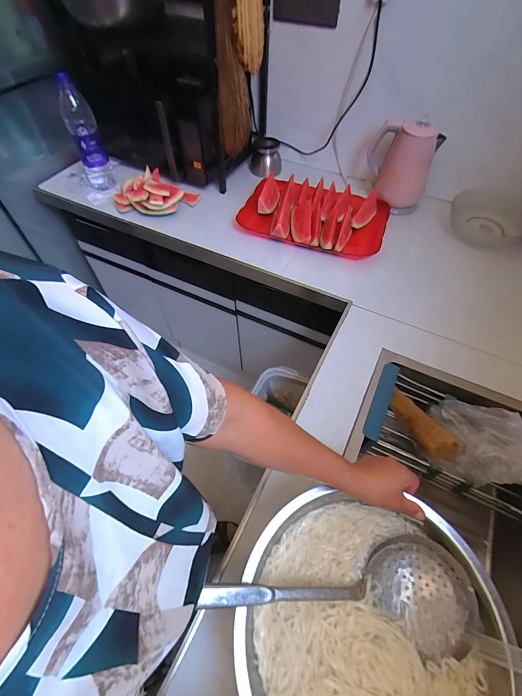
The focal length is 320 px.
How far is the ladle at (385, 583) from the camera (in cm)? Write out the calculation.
Edge pixels: (202, 588), (470, 647)
Real size ≈ 36.9 cm
Apparent size = sqrt((470 - 202)^2 + (647 - 588)^2) = 274 px
Distance = focal length * real size / apparent size = 320 * 36.9 / 274 = 43.1 cm
